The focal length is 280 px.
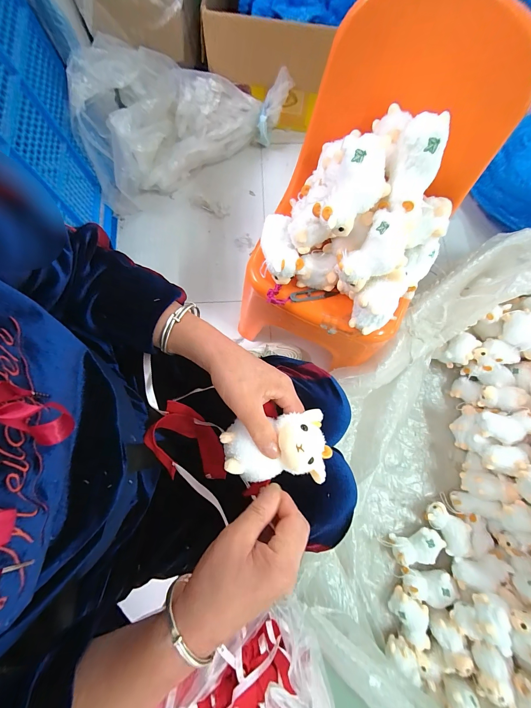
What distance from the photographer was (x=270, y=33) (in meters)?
0.718

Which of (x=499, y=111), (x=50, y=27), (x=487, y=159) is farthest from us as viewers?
(x=50, y=27)

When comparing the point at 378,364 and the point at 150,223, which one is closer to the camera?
the point at 378,364

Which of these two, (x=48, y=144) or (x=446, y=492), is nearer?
(x=48, y=144)

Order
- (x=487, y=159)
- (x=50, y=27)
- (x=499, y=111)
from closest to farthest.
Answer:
(x=499, y=111)
(x=487, y=159)
(x=50, y=27)

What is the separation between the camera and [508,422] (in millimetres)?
655

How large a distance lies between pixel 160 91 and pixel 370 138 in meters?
0.698

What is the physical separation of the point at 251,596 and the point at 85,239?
0.380m

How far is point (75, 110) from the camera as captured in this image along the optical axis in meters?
0.672

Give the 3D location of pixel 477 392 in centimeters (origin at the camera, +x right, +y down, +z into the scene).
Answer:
(57.6, 10.4, 74.9)

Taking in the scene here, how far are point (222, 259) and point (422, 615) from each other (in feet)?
3.607

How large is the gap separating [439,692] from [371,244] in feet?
3.097

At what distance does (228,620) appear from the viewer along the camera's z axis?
21.0 centimetres

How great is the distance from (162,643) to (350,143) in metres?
0.562

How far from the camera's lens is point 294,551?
0.773 ft

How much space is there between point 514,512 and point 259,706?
25.06 inches

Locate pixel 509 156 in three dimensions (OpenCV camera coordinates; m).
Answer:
(0.729, -0.590, 0.823)

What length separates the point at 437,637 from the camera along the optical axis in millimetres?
640

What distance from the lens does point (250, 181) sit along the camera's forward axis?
93.3 centimetres

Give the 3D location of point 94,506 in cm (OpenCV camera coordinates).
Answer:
(-17.8, 15.8, 28.6)

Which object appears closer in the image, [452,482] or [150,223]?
[452,482]

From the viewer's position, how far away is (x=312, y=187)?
0.476 m

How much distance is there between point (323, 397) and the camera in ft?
1.197
